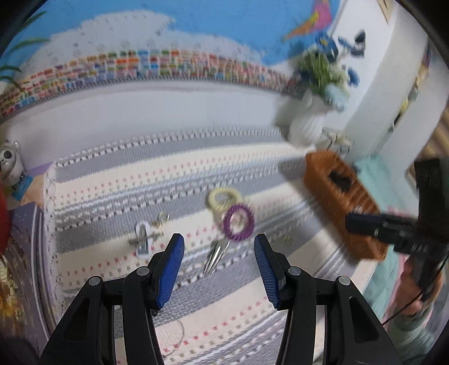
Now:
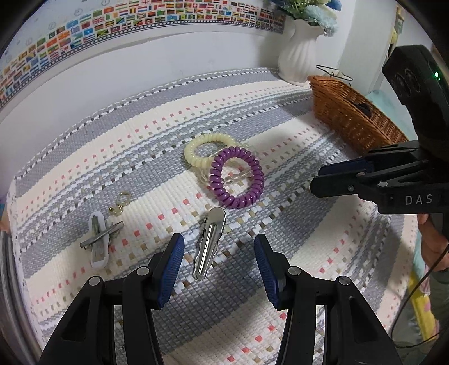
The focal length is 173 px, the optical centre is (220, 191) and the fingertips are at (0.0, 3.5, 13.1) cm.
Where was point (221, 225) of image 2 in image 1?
[224, 248]
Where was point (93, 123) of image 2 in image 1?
[140, 147]
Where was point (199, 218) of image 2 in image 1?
[211, 241]
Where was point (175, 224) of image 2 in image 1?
[196, 242]
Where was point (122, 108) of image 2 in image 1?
[164, 143]
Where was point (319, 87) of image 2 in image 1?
[311, 163]
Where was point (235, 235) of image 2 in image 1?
[230, 256]
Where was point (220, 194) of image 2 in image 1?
[226, 230]
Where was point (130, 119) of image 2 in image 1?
[170, 155]
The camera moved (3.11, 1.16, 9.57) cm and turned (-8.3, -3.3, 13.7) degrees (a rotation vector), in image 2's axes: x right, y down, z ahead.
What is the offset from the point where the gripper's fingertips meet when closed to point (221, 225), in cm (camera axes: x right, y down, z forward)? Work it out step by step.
Same point in image 1: (224, 248)
Lens distortion: small
Without the rotation = (224, 248) rotated by (8.3, 3.3, -13.7) degrees = (244, 218)
Shift in x = 244 - 221 = 23 px
Pixels from centre = 244 - 220 = 24 px
Depth = (focal length × move right - pixels from centre × move ahead) / shift = (173 × 3.11 - 24 × 9.57) / 23 = (538.03 - 229.68) / 23 = 308.35 / 23 = 13.4 cm
Right of the camera = (x - centre x) × depth / focal length = (221 - 220) × 13.4 / 173 = 0.1 cm
Down from the camera = (y - centre y) × depth / focal length = (225 - 191) × 13.4 / 173 = 2.6 cm
Offset = (right, down, depth) - fingertips = (0.1, 2.6, 13.4) - (0.0, 3.5, 13.1) = (0.1, -0.9, 0.3) cm
Would the fingertips close on that exact spot? maybe
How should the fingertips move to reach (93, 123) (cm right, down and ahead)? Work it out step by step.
Same point in image 1: (140, 147)
Lens distortion: too large to triangulate
Depth by eye ≈ 18.6 cm
Right of the camera ≈ -18.3 cm
Down from the camera ≈ -9.9 cm
Offset = (right, down, depth) - fingertips = (-18.3, -9.9, 18.6) - (0.0, 3.5, 13.1) = (-18.3, -13.4, 5.5) cm
Would the fingertips close on that exact spot? no
